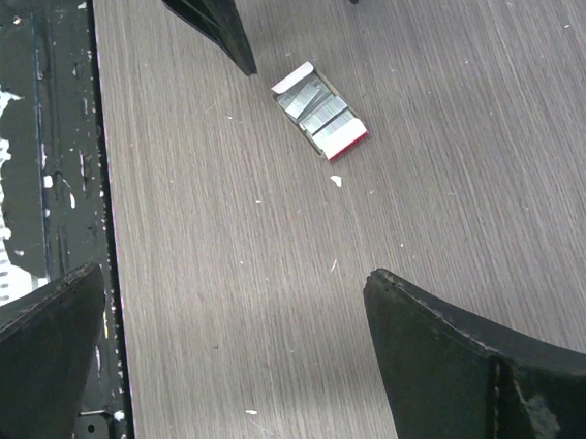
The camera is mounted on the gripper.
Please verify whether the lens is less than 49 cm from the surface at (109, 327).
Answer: Yes
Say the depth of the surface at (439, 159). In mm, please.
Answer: Maybe 341 mm.
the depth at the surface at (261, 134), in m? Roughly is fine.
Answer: Close to 0.37 m.
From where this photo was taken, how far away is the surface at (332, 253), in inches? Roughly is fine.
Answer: Estimated at 13 in.
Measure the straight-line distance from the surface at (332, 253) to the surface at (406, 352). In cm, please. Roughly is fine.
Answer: That's roughly 22 cm.
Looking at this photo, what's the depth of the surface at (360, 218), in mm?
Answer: Looks like 341 mm.
